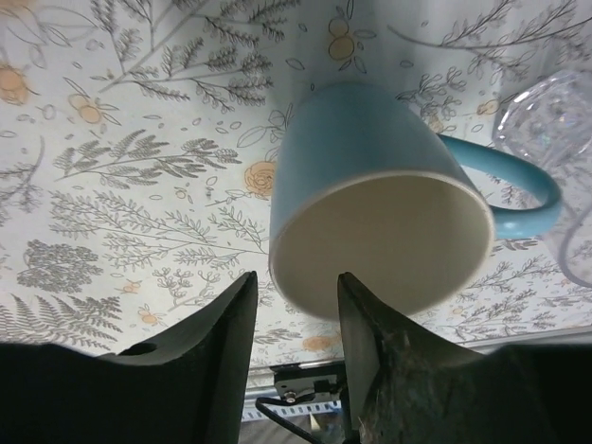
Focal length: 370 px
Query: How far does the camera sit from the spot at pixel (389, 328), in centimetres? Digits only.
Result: 8.3
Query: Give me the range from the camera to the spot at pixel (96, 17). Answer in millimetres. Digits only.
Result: 172
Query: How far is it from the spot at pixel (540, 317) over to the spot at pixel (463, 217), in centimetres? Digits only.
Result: 28.8
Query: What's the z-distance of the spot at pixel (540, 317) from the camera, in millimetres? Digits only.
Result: 356
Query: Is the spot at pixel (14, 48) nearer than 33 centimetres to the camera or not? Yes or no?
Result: Yes.
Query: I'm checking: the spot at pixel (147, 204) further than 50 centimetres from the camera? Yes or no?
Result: No.
